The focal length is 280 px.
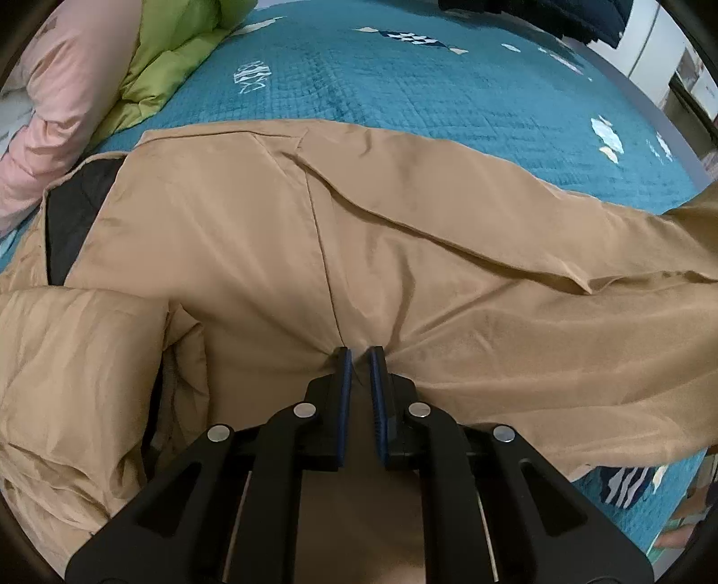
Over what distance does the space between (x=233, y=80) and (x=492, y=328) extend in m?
0.329

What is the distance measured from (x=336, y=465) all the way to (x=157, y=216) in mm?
144

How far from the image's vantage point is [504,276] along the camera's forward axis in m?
0.119

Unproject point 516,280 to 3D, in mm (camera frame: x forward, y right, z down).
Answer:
(118, 76, -4)

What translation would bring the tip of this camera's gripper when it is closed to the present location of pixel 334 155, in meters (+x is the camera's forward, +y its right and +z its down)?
(0.000, -0.012, -0.103)

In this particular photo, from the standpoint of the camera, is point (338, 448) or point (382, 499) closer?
point (338, 448)

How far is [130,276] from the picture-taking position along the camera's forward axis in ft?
0.344

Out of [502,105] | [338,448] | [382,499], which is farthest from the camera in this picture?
[502,105]

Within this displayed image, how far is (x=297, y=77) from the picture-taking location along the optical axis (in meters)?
0.208

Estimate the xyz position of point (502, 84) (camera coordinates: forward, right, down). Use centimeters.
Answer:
(22.8, 17.2, -24.5)

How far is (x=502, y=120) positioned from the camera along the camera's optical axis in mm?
190

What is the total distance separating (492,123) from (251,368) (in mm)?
250

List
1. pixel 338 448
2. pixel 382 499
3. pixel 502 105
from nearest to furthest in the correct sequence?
pixel 338 448, pixel 382 499, pixel 502 105

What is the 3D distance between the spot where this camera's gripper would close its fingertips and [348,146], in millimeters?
111

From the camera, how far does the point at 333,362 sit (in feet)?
0.354

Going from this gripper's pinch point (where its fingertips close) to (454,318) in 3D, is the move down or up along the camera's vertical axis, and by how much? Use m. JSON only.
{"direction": "up", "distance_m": 0.022}

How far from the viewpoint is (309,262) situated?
11.2 cm

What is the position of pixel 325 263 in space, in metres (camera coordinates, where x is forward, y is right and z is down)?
(0.113, -0.014, -0.010)

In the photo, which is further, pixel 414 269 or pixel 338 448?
pixel 414 269

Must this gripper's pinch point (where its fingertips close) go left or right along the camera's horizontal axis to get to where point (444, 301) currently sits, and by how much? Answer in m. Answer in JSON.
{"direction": "right", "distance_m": 0.037}

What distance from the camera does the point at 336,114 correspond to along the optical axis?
178mm

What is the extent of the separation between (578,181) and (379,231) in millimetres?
198

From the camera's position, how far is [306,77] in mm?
207

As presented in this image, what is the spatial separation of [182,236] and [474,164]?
6.04 inches

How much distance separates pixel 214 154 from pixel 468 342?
6.60 inches

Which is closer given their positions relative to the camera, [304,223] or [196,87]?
[304,223]

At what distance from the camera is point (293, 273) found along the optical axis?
110 mm
